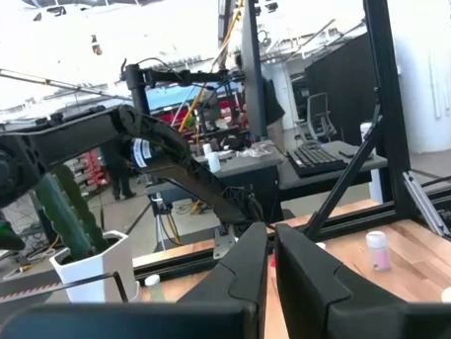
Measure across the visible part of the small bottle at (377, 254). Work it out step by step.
Real size ~ 6.7 cm
Opposite edges: (375, 232), (380, 270)
Size in pixels = sqrt((380 - 375)**2 + (270 - 232)**2) = 38 px
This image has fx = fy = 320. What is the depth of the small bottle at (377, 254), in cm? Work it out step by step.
Depth = focal length * real size / size in pixels = 320 * 6.7 / 38 = 56.4 cm
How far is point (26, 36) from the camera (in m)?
3.679
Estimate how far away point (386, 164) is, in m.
0.727
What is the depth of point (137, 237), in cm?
315.2
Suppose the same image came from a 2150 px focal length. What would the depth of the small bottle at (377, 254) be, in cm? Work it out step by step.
Depth = focal length * real size / size in pixels = 2150 * 6.7 / 38 = 379.1 cm
